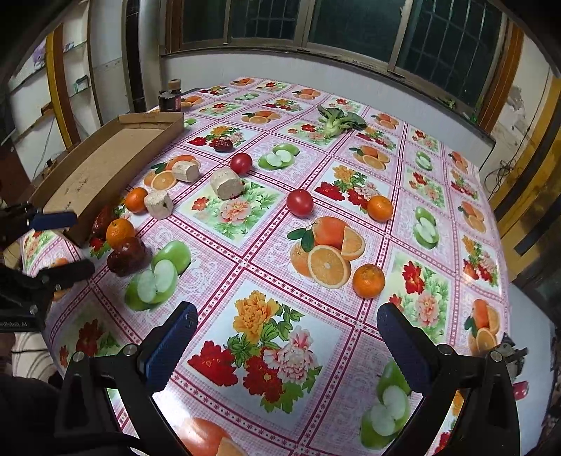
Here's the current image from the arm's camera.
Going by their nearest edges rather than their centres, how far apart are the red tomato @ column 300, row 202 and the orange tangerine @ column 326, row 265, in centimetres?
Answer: 4
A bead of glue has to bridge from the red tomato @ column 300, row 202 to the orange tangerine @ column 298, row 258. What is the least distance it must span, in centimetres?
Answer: 3
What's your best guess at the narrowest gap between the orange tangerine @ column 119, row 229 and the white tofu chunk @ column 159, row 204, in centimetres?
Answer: 3
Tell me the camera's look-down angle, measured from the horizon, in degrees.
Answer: 52
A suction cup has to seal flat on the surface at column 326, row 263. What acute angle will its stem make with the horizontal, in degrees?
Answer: 89
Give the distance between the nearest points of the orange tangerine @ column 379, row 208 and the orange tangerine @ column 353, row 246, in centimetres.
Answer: 3
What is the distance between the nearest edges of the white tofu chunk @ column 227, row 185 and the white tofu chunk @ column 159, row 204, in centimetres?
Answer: 5
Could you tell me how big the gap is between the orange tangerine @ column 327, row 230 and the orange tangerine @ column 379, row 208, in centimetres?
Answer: 3
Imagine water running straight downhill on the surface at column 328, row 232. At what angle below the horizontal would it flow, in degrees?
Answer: 1
